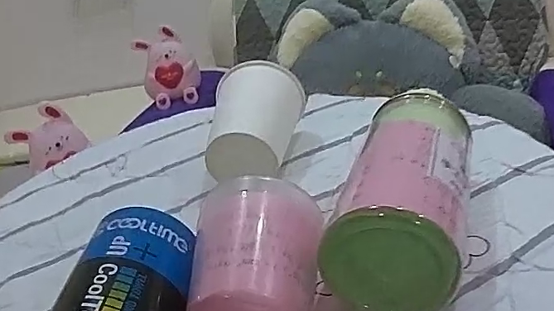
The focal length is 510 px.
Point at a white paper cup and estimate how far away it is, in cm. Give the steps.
Pixel: (259, 95)
Endpoints: (213, 115), (293, 129)
Span in the image = √((293 - 213)² + (129 - 115)²) = 81 px
Real span ≈ 5.9 cm
Depth = focal length · real span / span in the image = 510 · 5.9 / 81 = 37.1 cm
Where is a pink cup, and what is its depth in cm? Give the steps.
Pixel: (259, 229)
Endpoints: (193, 262), (316, 278)
Span in the image = √((316 - 193)² + (278 - 262)²) = 124 px
Real span ≈ 5.6 cm
Depth = focal length · real span / span in the image = 510 · 5.6 / 124 = 23.0 cm
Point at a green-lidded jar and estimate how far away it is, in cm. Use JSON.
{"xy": [392, 244], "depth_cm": 21.6}
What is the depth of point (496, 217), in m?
0.29
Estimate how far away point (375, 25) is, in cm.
88.9
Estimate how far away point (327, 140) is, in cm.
40.9
